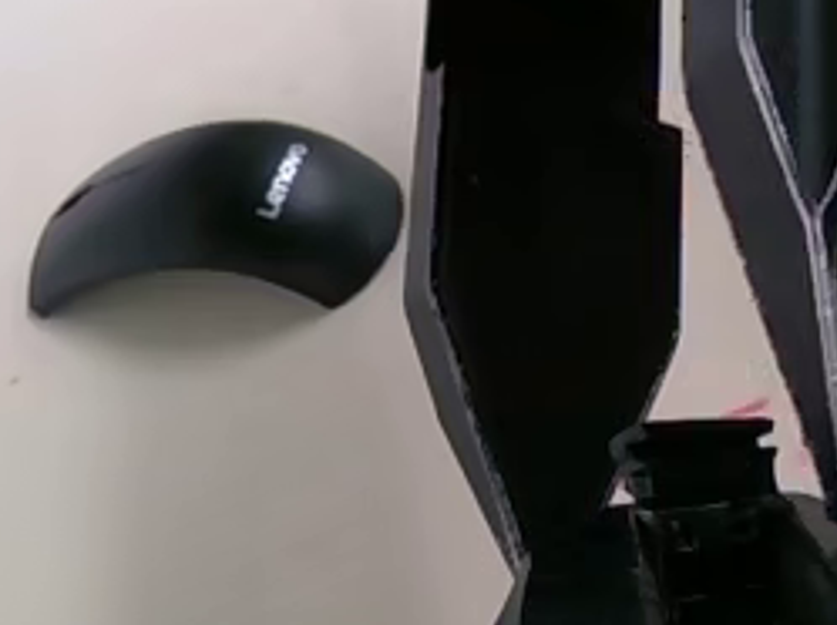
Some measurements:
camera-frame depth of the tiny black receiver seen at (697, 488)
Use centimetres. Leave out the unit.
10.2
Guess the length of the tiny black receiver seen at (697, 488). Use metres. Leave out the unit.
0.012
